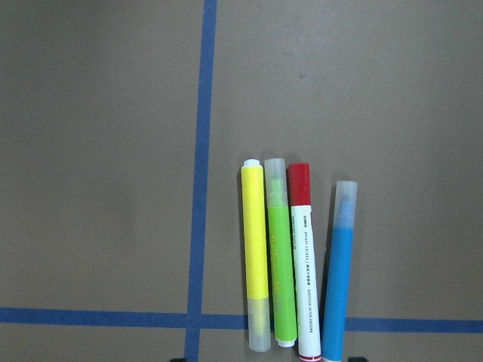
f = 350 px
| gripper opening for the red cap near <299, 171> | 1.5 cm |
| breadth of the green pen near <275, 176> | 1.5 cm |
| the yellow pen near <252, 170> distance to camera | 25.3 cm |
